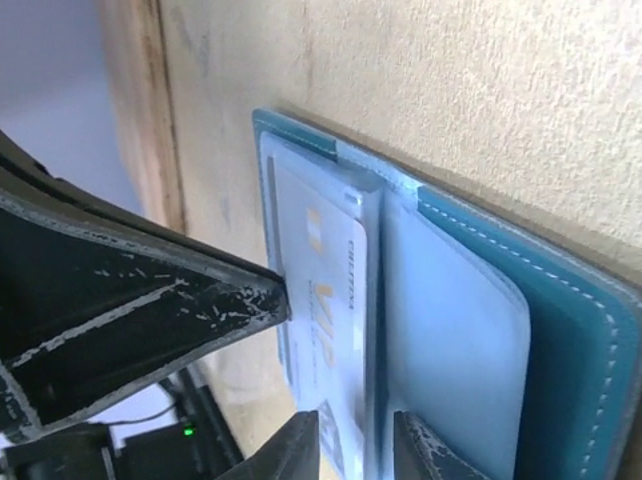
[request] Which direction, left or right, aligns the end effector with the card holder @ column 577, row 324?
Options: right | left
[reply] right
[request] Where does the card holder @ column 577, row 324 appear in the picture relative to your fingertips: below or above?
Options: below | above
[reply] above
